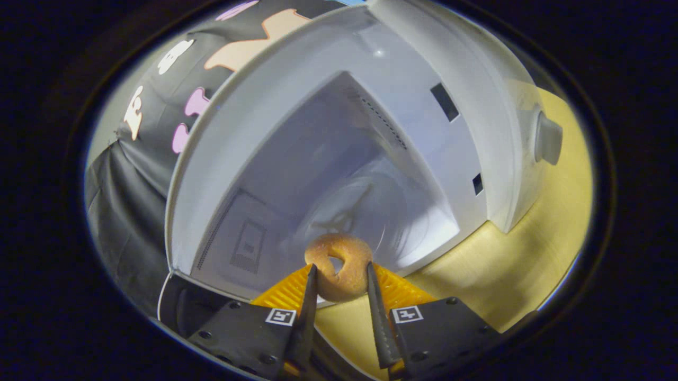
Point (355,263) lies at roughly 0.124 metres from the camera.
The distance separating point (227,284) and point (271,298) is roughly 0.136 metres.
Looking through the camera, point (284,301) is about 0.078 metres away.
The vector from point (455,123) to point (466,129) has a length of 0.010 metres.
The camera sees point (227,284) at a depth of 0.151 metres.
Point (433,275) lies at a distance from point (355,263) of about 0.120 metres.
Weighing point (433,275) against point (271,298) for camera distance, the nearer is point (271,298).
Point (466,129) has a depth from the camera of 0.074 metres.
